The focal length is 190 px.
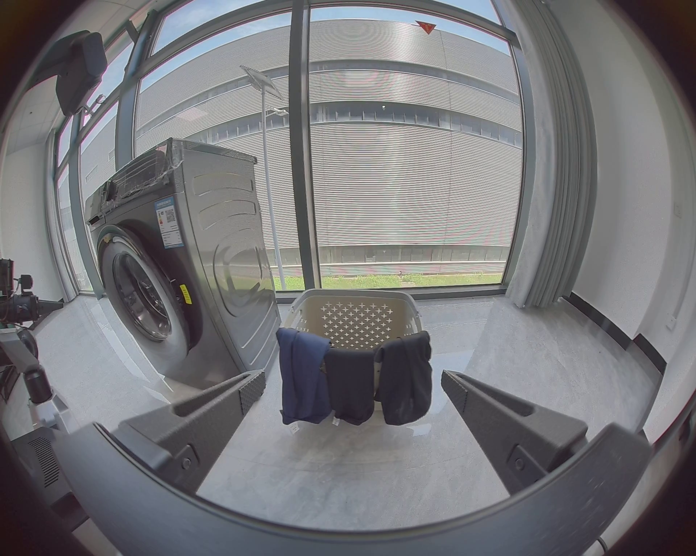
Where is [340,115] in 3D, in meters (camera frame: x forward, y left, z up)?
(0.823, 0.042, 0.878)

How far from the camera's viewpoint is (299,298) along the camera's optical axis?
60.3cm

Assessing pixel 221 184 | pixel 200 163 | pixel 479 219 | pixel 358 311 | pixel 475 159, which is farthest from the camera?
pixel 479 219

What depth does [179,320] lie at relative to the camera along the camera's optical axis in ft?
1.168

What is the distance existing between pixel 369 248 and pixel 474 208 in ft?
2.430

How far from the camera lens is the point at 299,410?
1.450 ft

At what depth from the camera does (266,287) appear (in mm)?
716

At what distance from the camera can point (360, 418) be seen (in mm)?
488

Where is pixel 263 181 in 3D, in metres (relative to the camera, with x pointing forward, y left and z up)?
(0.947, 0.482, 0.548)

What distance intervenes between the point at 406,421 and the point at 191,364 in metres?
0.704

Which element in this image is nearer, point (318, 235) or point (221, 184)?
point (221, 184)

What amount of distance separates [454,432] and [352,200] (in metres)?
1.157

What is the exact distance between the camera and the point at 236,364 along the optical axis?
1.586 feet

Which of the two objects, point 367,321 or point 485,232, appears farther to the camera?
point 485,232

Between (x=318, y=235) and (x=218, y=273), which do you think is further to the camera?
(x=318, y=235)

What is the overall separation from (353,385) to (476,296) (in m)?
1.192

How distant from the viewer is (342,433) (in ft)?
1.623

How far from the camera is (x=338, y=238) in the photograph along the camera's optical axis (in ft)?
3.709

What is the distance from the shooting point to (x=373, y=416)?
54.5 centimetres

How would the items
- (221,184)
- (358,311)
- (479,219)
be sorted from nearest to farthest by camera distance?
1. (221,184)
2. (358,311)
3. (479,219)

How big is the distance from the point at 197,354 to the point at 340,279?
0.917 meters

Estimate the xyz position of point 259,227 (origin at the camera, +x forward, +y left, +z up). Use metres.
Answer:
(0.660, 0.337, 0.190)

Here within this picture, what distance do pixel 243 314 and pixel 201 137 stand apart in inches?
45.36
